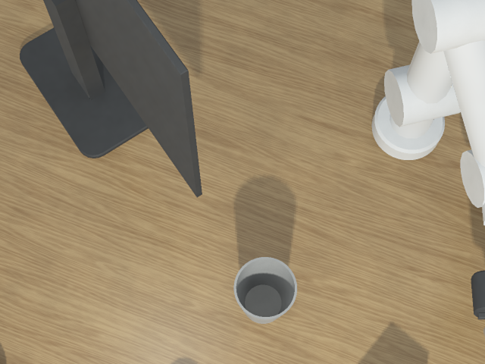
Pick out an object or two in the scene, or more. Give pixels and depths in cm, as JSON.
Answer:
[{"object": "cup", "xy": [265, 289], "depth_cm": 121.0}]

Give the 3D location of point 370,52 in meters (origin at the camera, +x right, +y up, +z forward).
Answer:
(0.197, 0.198, 1.336)

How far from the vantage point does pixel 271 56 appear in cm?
133.2

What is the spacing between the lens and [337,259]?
4.031 ft

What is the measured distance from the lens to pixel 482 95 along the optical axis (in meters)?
1.03

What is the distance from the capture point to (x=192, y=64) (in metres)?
1.33

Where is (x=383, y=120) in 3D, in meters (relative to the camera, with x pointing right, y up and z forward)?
(0.203, 0.088, 1.261)

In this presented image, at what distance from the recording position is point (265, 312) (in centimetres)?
119.9

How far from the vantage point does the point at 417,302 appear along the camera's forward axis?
1.21m

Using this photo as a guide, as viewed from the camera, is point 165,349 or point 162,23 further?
point 162,23

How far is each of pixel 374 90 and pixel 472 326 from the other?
374 millimetres

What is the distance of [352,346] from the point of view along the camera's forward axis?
1.19 metres

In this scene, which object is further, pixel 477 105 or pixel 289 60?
pixel 289 60

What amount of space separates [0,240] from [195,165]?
1.271ft

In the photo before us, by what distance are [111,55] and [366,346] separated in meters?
0.52

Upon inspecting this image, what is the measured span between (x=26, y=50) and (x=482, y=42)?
688 millimetres

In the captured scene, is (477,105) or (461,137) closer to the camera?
(477,105)

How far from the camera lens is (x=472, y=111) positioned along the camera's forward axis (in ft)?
3.45
